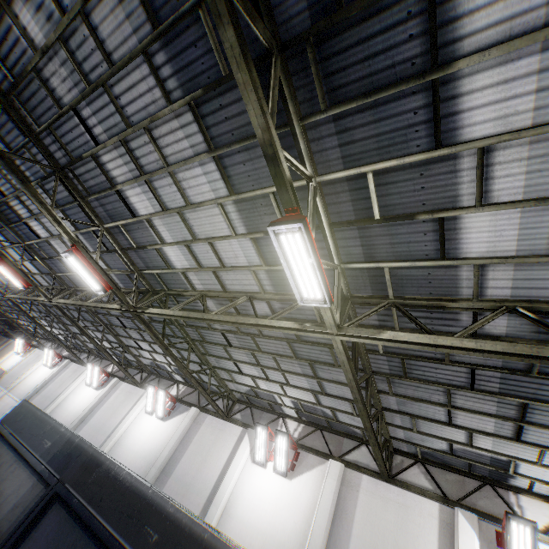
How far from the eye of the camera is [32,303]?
1930 cm

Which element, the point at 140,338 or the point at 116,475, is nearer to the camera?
the point at 116,475

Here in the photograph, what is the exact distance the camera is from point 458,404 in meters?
7.08

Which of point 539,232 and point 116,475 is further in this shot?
point 539,232

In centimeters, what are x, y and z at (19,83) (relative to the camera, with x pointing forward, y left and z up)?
(653, 607, 454)

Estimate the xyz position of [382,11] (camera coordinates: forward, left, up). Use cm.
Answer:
(324, -127, 310)

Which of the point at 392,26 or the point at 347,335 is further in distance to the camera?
the point at 347,335

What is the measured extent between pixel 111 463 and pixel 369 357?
6384mm

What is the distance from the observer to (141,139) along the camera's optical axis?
608 centimetres

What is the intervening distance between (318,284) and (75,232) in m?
10.1

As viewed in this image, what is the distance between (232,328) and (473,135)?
8359 millimetres

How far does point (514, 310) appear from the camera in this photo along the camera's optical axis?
4.62 m

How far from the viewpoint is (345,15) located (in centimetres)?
335

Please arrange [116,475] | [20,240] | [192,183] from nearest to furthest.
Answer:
[116,475] < [192,183] < [20,240]

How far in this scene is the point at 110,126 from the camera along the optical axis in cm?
624

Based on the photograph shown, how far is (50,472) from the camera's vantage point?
2.75 metres

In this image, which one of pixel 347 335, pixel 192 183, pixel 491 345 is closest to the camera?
pixel 491 345

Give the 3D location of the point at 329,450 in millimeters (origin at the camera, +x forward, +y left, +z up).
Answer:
(10906, -2198, -7004)

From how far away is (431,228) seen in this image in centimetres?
458

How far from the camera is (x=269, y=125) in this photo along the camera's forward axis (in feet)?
11.9

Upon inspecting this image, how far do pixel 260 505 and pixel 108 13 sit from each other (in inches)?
566

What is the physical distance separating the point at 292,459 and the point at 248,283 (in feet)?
26.7

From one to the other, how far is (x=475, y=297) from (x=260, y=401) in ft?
35.6
